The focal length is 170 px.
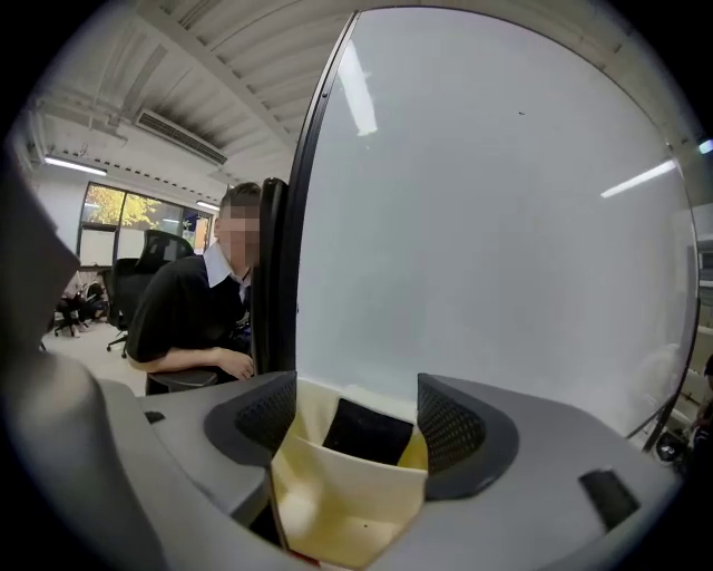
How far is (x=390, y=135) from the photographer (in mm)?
120

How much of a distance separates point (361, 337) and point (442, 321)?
6.6cm

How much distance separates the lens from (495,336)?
111 mm

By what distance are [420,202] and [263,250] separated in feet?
0.443

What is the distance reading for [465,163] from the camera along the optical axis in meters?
0.107

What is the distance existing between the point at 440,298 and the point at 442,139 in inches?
5.42

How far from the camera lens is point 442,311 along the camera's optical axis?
0.122m

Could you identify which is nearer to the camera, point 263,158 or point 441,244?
point 441,244

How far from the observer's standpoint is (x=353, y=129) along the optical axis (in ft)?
0.415

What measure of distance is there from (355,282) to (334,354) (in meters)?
0.064

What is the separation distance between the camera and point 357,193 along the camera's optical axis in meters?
0.129

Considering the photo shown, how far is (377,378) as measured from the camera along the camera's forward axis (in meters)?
0.132

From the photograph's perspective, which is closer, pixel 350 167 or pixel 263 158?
pixel 350 167

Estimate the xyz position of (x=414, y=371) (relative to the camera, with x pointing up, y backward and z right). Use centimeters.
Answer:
(-7.2, -12.7, 4.8)

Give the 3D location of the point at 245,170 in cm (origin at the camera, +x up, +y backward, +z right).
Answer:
(256.8, -292.5, -248.6)

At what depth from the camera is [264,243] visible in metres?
0.131

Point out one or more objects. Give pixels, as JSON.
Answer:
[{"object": "cream whiteboard box", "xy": [335, 503]}, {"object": "black eraser", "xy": [370, 434]}]
